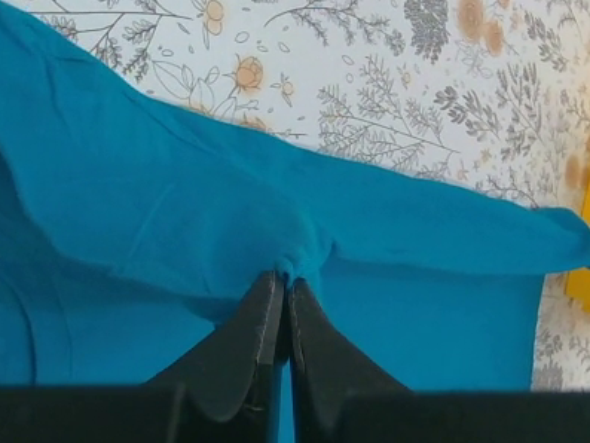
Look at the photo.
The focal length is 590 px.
**Question:** pixel 436,217 vs pixel 34,158, which is further away
**Answer:** Pixel 436,217

**Question:** How far apart are pixel 483,94 and pixel 436,217 in real space, point to point in centimetres?
**Answer:** ~13.7 centimeters

**Question:** checking depth order, pixel 406,70 or pixel 483,94 nearer the camera?
**Answer:** Pixel 406,70

